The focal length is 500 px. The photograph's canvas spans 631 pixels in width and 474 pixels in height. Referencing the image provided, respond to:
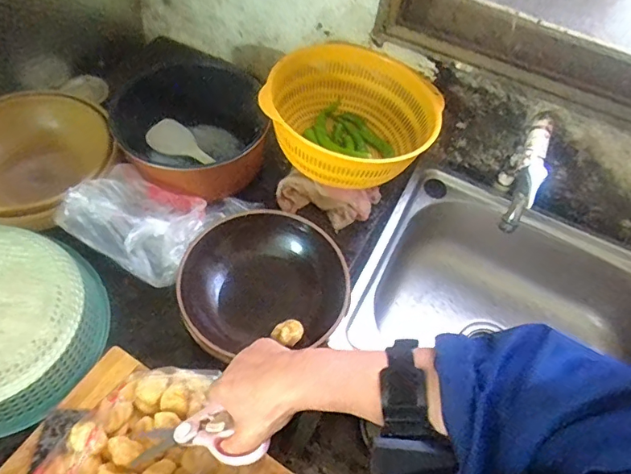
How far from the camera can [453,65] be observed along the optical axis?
76.9 centimetres

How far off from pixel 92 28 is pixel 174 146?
34.0 centimetres

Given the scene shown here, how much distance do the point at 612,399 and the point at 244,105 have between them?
656mm

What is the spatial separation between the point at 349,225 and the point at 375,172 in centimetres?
11.1

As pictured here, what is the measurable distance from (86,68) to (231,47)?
0.942 feet

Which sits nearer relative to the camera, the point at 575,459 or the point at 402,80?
the point at 575,459

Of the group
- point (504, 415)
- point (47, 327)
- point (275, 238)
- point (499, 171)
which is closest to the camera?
point (504, 415)

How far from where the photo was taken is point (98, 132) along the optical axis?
30.20 inches

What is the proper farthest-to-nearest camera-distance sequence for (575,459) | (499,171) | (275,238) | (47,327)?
(499,171)
(275,238)
(47,327)
(575,459)

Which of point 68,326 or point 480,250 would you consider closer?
point 68,326

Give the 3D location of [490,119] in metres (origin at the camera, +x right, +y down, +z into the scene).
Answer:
(0.285, -0.191, 0.829)

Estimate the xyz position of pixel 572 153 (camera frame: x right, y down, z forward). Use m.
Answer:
(0.408, -0.132, 0.811)

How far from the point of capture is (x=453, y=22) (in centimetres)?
71.6

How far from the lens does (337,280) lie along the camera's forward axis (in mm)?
690

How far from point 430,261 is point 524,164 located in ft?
1.086

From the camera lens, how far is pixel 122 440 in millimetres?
507

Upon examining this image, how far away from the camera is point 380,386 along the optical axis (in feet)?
1.325

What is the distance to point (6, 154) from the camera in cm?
70.8

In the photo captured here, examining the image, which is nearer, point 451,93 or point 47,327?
point 47,327

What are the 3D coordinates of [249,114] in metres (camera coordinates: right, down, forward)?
(-0.109, -0.200, 0.818)

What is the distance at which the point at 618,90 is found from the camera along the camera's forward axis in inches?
27.12

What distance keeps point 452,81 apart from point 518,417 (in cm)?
58.0

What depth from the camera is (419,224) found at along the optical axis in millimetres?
929
